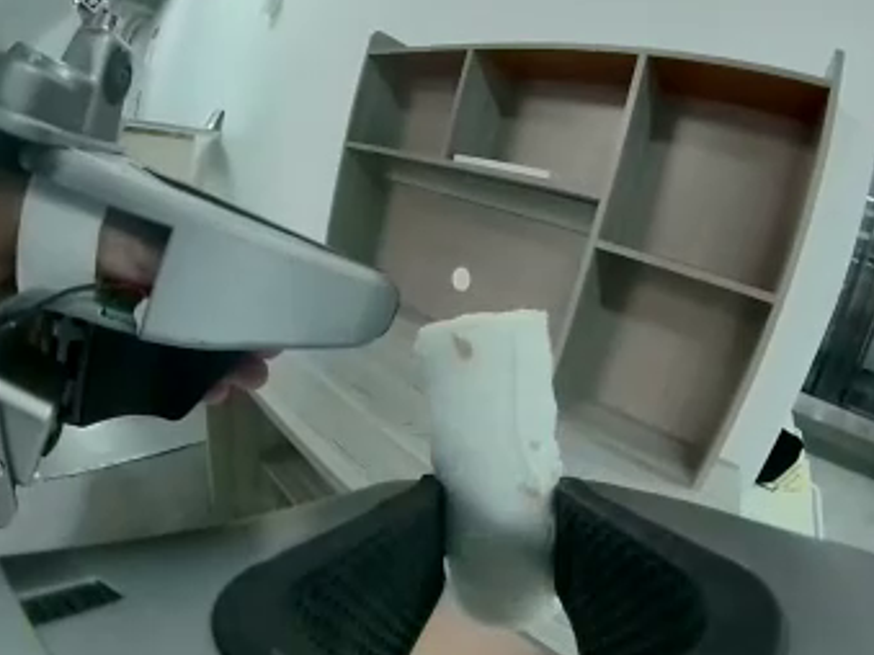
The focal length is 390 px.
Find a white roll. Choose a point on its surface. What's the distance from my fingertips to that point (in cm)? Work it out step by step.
Where the fingertips would meet: pixel (474, 471), depth ≈ 10.7 cm
White roll: pixel (496, 452), depth ≈ 9.9 cm
Forward = object depth - fingertip depth = 9.9 - 10.7 = -0.8 cm
Right of the fingertips ≈ 0.6 cm
Down from the fingertips ≈ -0.9 cm
Distance = √(forward² + right² + down²) = √((-0.8)² + 0.6² + (-0.9)²) = 1.3 cm
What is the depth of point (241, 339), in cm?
8.4
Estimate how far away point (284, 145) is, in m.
1.19
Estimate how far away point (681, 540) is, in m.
0.06
